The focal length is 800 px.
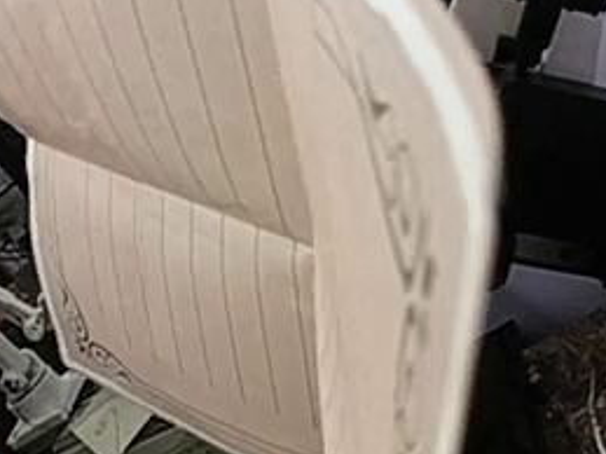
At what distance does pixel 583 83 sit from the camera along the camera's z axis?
0.234 meters

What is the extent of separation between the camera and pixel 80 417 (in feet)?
3.275

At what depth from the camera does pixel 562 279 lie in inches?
29.76

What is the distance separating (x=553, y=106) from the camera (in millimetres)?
224

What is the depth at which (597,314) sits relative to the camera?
0.720 m
